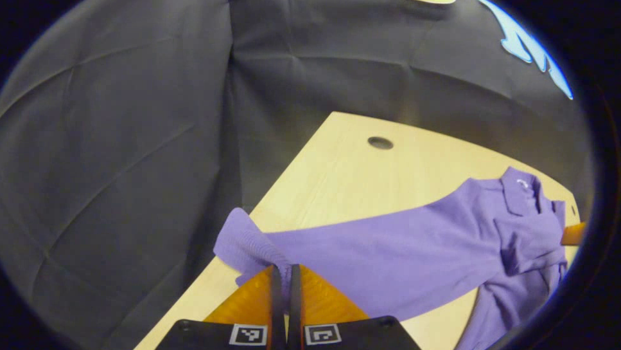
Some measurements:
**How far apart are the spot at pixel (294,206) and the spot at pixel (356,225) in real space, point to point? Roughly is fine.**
85 mm

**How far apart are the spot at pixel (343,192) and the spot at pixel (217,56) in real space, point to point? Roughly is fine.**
773 mm

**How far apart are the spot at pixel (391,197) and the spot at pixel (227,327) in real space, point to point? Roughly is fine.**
276 mm

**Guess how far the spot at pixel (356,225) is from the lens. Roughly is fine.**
About 231 mm.

